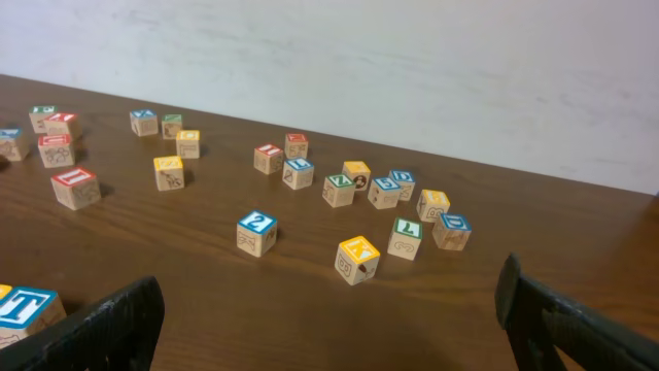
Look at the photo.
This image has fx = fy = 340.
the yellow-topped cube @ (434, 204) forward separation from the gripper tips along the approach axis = 30 centimetres
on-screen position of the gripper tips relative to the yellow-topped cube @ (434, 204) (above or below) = below
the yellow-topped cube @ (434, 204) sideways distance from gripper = right 13 centimetres
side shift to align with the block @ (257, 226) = left 7 centimetres
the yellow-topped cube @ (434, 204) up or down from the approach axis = down
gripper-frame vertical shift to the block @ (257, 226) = down 10 centimetres
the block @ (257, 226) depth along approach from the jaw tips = 21 centimetres
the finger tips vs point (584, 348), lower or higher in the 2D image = higher
